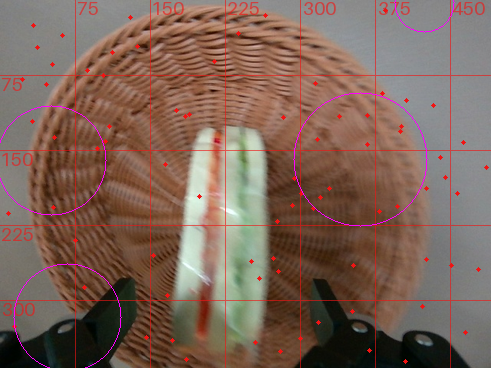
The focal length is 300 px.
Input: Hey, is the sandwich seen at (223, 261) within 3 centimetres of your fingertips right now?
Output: Yes.
